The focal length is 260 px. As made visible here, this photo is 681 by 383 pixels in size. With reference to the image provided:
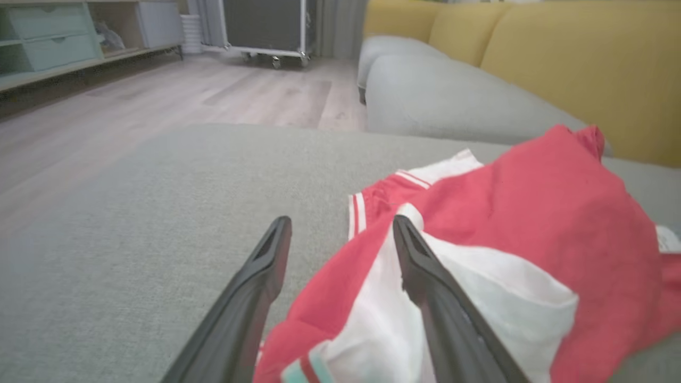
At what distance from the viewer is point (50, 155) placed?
3.091ft

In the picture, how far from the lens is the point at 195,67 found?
2195 millimetres

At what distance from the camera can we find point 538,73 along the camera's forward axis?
97.2 cm

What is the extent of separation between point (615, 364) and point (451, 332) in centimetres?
15.9

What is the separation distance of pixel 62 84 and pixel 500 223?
2547 millimetres

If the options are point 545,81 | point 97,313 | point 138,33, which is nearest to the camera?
point 97,313

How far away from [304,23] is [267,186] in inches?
95.42

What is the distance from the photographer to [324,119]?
147.8cm

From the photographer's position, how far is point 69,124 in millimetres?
1167

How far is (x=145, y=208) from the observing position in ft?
0.753

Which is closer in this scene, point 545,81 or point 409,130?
point 409,130

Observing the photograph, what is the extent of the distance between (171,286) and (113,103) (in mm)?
1792

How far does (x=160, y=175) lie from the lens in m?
0.276

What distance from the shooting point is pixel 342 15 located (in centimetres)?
300.9

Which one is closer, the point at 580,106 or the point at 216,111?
the point at 580,106

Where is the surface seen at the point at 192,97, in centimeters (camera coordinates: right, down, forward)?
(-91.3, -64.8, 157.4)

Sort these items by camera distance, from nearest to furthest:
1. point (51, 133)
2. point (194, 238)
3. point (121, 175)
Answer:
point (194, 238) → point (121, 175) → point (51, 133)

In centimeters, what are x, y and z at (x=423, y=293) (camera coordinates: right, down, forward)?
(2.5, 2.8, 7.9)

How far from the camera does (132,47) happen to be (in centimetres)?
192.2

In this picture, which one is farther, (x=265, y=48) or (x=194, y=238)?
(x=265, y=48)

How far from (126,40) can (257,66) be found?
3.319ft

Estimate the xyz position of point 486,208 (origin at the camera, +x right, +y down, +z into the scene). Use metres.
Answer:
(0.117, 0.005, 0.207)

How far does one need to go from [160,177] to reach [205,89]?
5.899 ft
